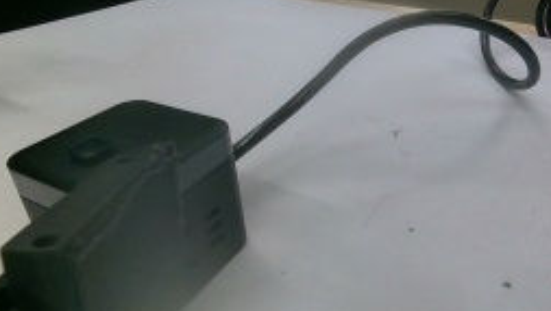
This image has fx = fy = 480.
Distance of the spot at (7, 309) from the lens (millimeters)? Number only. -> 68
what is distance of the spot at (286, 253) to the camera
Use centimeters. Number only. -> 20.4
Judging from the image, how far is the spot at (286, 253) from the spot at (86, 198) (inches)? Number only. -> 5.3
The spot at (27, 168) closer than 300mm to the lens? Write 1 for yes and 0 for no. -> 1
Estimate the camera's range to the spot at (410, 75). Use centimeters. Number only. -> 34.5
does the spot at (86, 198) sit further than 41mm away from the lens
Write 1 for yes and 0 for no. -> 1
